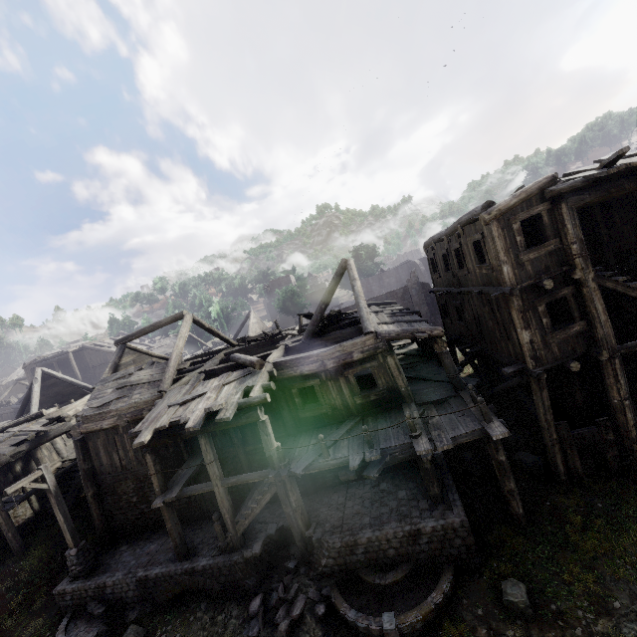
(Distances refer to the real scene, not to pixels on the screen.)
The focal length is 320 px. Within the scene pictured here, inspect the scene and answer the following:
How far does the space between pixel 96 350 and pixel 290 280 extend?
31397 mm

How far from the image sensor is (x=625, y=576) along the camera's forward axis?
820cm

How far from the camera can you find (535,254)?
1044 centimetres

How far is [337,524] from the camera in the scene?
11031mm

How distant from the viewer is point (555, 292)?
10430 mm

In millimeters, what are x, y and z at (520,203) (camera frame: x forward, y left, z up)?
(10383, -6570, 3748)

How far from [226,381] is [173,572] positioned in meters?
6.91

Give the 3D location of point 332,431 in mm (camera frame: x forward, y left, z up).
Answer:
(12312, -558, -4367)

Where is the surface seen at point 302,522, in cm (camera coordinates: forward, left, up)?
(1101, 57, -703)

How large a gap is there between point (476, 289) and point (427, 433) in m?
6.26

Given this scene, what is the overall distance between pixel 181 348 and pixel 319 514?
31.8 feet

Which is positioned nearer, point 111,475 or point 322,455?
point 322,455

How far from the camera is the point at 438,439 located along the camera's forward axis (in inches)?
396

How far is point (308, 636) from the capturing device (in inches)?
361

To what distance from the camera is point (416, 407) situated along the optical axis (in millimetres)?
11969

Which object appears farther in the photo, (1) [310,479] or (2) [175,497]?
(1) [310,479]

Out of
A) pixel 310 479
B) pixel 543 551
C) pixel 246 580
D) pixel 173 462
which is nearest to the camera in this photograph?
pixel 543 551

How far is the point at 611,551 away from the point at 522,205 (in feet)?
33.9

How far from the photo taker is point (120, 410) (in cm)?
1405

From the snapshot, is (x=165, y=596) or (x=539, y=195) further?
(x=165, y=596)

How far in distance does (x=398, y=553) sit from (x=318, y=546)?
8.75 ft

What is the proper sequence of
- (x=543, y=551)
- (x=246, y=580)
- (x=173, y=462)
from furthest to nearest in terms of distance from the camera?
1. (x=173, y=462)
2. (x=246, y=580)
3. (x=543, y=551)

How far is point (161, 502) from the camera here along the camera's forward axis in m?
11.2
